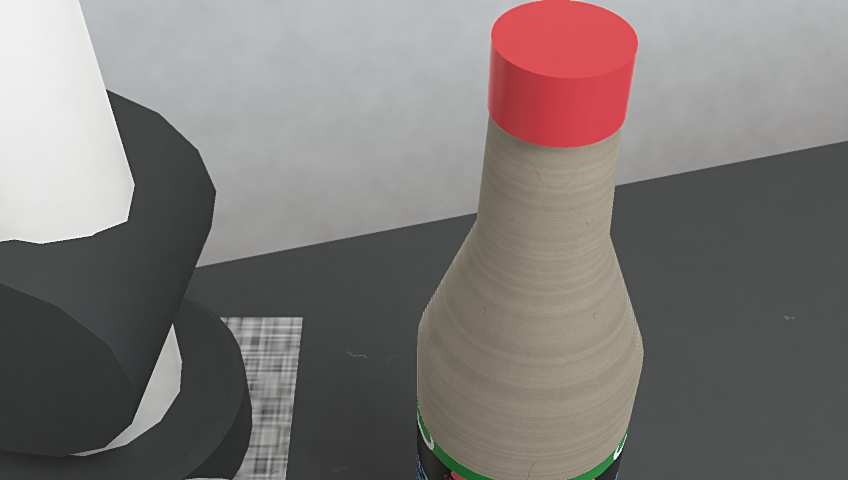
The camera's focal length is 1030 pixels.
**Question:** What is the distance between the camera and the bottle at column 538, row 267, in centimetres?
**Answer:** 23.3 centimeters

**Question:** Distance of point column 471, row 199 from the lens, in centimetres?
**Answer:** 95.8 centimeters

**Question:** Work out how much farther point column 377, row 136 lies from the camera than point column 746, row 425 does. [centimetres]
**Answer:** 45.4 centimeters

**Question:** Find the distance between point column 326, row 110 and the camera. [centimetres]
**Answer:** 84.4 centimeters

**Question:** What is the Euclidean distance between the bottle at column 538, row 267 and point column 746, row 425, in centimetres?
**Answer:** 22.9 centimeters

